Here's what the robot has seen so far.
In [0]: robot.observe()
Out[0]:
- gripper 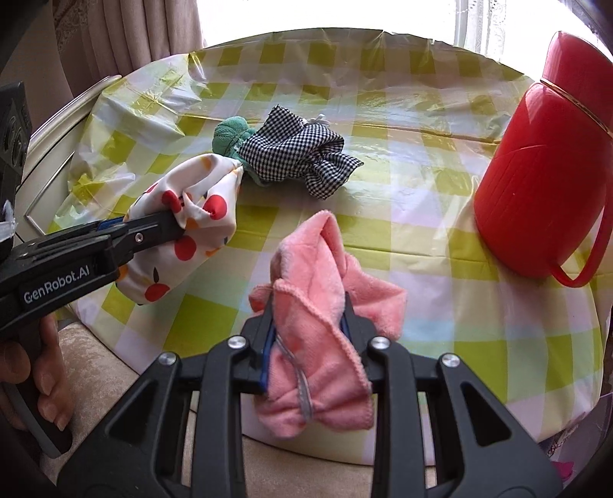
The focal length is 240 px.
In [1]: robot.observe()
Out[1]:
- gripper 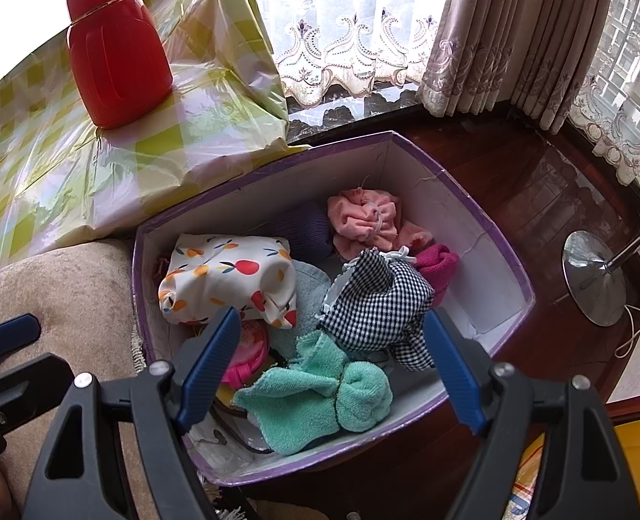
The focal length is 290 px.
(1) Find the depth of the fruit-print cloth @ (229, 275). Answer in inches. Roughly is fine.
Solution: 8 in
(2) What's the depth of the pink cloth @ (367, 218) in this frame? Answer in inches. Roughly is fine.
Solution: 11 in
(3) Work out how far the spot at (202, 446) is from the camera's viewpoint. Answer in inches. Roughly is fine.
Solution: 7 in
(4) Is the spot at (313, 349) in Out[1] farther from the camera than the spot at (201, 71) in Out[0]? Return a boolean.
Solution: false
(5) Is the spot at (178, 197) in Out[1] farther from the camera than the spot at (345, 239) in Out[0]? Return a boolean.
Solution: true
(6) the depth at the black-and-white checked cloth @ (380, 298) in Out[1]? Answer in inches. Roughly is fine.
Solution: 9 in
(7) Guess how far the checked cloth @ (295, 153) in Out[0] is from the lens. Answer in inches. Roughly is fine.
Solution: 8 in
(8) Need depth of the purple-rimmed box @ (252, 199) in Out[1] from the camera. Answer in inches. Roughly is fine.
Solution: 12 in
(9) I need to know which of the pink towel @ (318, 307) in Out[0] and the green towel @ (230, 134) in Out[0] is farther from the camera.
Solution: the green towel
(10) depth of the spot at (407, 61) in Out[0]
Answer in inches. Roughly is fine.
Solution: 14 in
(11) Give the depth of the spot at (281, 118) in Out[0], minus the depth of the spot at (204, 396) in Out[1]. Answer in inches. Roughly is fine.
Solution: 6 in
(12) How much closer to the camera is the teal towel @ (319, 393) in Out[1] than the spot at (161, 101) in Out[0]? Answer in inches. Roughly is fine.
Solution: 6 in
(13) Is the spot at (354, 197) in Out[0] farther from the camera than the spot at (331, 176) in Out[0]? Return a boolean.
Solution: true
